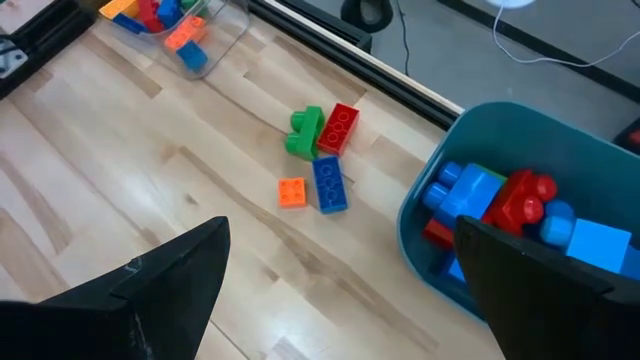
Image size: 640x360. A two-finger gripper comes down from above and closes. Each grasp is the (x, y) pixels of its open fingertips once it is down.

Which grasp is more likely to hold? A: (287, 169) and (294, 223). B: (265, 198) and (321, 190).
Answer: A

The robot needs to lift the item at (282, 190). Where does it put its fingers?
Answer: [[292, 168], [295, 223]]

